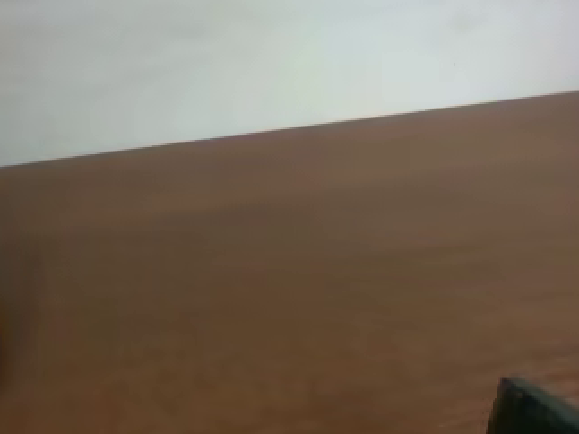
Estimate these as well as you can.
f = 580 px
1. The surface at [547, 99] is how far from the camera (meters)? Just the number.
0.726
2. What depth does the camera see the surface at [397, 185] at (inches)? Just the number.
21.1
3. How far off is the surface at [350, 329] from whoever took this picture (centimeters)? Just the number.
37.0
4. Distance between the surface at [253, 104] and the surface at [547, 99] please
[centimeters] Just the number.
35.4
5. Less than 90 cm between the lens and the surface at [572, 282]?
yes
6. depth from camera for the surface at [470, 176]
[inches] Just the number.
21.7
